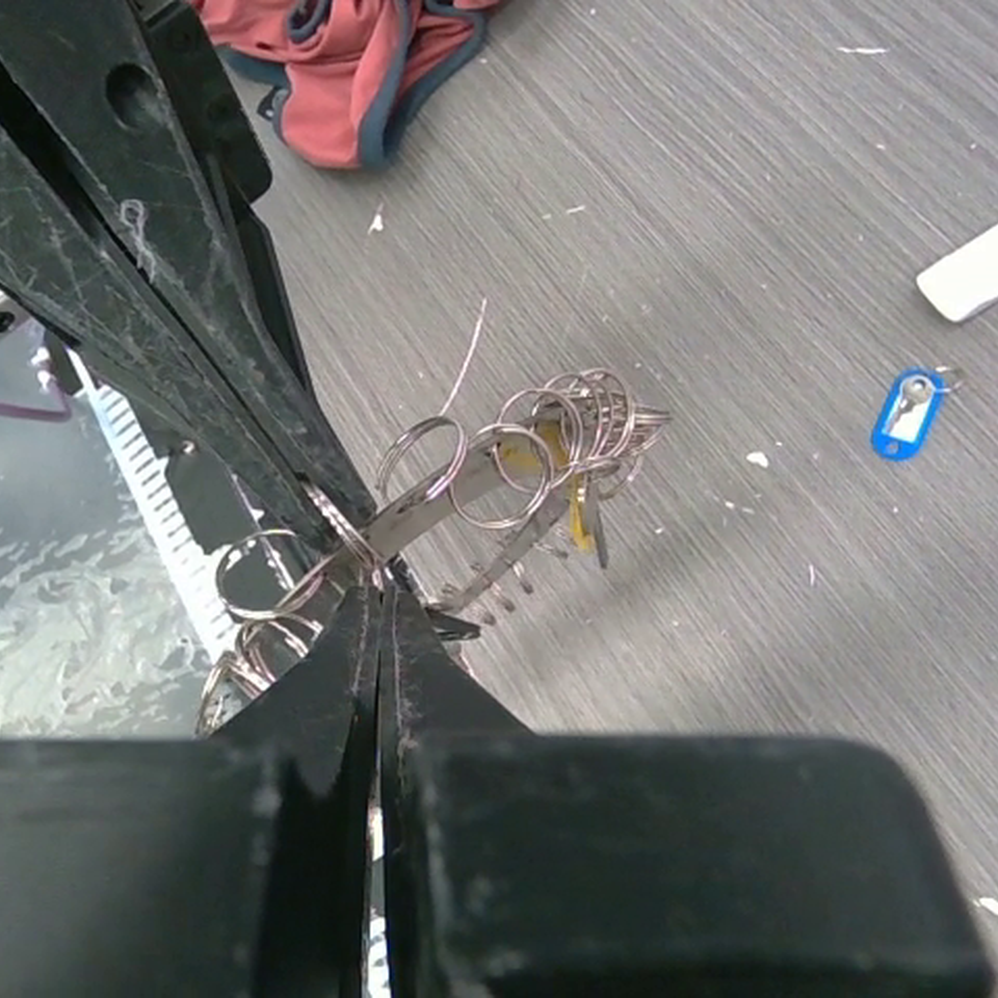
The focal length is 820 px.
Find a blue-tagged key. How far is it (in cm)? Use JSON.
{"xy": [917, 394], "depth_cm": 40.4}
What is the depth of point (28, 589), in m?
0.56
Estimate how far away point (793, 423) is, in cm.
42.3
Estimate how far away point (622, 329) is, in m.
0.46
